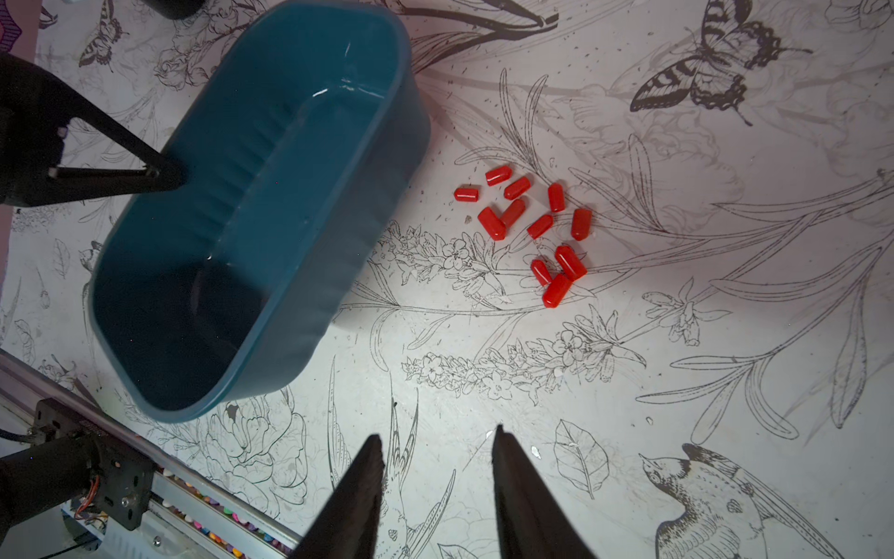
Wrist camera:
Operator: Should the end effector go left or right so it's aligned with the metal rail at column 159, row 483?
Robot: left
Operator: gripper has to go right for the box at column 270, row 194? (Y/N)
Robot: N
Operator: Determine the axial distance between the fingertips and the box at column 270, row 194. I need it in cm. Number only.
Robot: 20.0
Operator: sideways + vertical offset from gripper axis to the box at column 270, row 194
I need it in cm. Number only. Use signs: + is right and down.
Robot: [-14.3, -2.6]
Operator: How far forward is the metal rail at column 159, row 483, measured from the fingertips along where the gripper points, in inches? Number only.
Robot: 5.6
